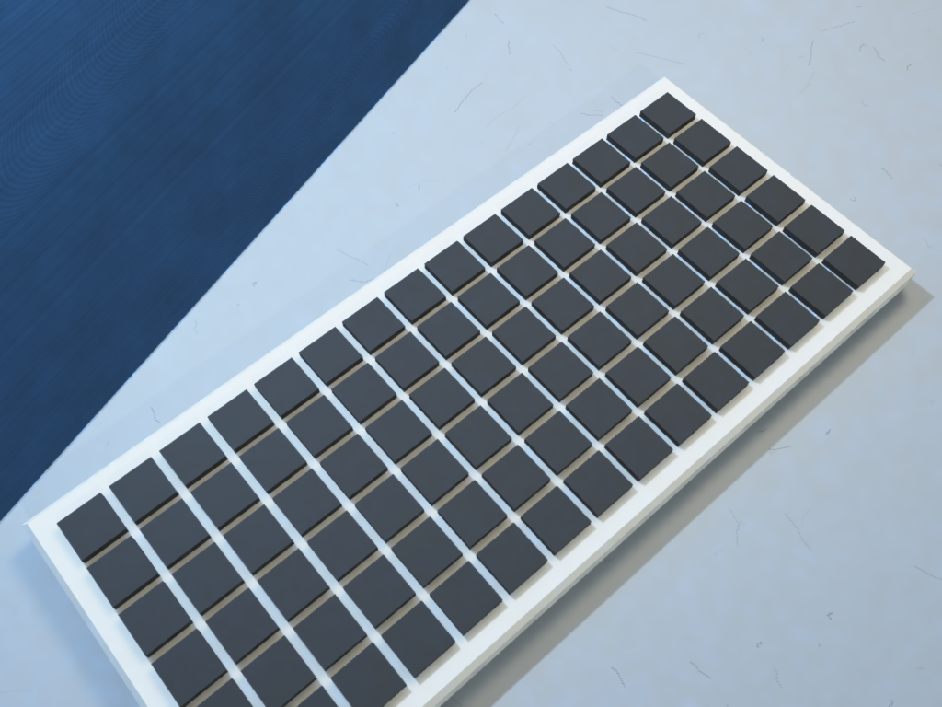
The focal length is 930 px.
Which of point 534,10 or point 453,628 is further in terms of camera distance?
point 534,10

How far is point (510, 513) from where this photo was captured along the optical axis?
0.302 meters

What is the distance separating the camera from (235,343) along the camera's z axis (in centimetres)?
34.7

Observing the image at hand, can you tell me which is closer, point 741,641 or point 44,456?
point 741,641

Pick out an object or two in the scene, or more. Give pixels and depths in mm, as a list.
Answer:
- keyboard (466,425): 313 mm

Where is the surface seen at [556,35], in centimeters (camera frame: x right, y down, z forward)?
(3.9, -14.5, 42.3)

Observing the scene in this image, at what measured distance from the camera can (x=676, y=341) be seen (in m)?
0.329

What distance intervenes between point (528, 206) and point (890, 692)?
20.6cm

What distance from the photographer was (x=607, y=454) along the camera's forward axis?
311mm

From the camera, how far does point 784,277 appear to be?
34.1 centimetres

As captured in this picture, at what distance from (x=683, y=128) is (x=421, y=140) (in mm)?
108

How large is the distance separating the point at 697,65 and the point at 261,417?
24.9cm

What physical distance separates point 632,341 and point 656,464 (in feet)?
0.157

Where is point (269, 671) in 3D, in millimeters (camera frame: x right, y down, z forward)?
(-60, 94, 276)

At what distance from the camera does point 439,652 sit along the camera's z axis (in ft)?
0.913

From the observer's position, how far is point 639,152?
0.369 meters

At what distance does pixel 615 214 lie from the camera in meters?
0.354

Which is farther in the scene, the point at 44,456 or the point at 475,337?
the point at 44,456
